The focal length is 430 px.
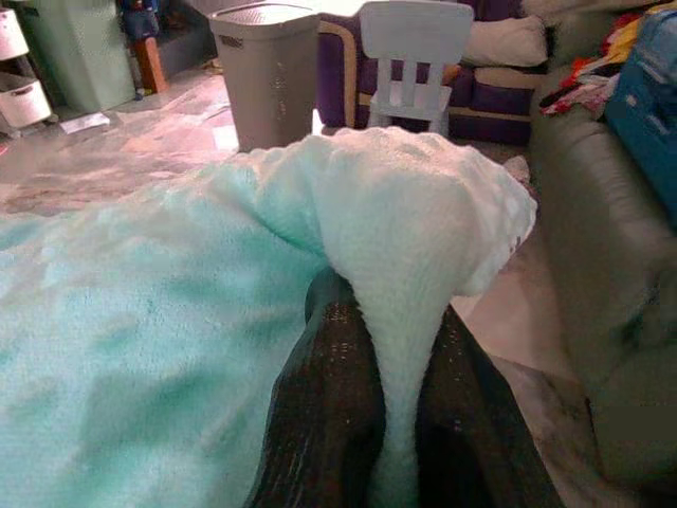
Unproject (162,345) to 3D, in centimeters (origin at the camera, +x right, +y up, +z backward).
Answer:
(-3.8, -2.0, -9.1)

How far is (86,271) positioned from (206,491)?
6.5 cm

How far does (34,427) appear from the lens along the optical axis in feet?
0.269

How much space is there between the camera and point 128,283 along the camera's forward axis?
0.334ft

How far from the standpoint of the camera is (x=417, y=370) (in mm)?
63

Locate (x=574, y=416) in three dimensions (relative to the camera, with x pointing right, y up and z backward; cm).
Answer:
(52.6, -36.5, -95.8)

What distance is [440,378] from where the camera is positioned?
0.062 metres

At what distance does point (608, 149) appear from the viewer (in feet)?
3.258

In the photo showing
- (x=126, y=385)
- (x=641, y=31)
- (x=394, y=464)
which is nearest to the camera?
(x=394, y=464)

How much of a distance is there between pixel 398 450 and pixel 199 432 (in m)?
0.042

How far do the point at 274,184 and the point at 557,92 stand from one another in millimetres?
1434

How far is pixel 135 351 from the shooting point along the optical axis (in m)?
0.089

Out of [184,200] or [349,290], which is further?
[184,200]

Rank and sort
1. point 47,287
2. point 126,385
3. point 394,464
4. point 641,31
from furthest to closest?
point 641,31 → point 47,287 → point 126,385 → point 394,464

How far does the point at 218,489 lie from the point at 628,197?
1008 millimetres

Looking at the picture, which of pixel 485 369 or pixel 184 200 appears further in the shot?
pixel 184 200

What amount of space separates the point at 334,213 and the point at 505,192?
0.048 meters

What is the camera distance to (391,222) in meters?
0.069

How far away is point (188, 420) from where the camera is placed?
0.085 m

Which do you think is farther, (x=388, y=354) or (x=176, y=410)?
(x=176, y=410)

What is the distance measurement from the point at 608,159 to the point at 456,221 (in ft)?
3.599

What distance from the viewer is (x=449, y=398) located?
60 millimetres

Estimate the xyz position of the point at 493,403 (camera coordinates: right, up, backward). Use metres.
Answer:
(0.022, -0.021, -0.060)
